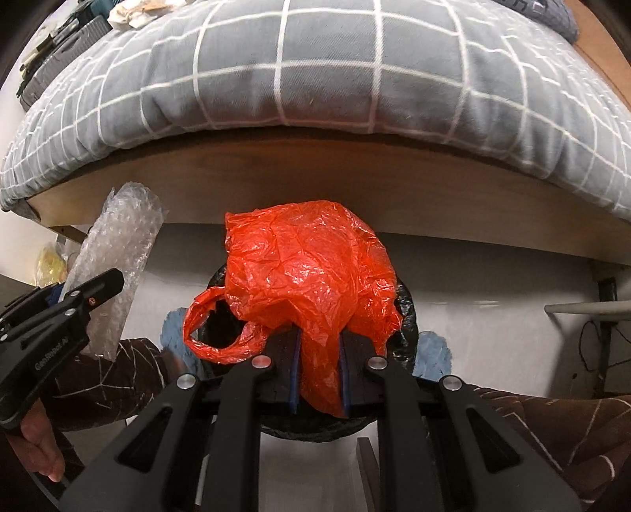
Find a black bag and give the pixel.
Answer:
(406, 315)

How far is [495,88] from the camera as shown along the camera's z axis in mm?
85

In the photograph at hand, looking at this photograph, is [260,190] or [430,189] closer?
[430,189]

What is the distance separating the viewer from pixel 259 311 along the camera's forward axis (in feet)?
0.33

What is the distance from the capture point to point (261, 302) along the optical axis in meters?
0.10

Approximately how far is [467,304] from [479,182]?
45.0 centimetres

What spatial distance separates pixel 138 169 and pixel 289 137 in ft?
0.57

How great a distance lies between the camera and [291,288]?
9.6 cm

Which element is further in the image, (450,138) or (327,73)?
(450,138)

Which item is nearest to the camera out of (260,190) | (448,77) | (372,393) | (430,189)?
(372,393)

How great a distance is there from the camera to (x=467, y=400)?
5.5 cm

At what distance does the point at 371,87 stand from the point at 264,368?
130 millimetres

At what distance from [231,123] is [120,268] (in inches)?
5.26

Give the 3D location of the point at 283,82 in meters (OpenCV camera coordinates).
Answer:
(-0.019, -0.089, 0.100)

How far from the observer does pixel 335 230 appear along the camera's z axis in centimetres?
11.7

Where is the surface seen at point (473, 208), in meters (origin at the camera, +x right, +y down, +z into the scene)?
(0.166, -0.053, 0.224)

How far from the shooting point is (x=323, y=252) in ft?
0.35

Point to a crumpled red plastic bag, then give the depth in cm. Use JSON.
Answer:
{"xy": [308, 268], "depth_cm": 10.0}

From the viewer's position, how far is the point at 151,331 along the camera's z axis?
21.41 inches
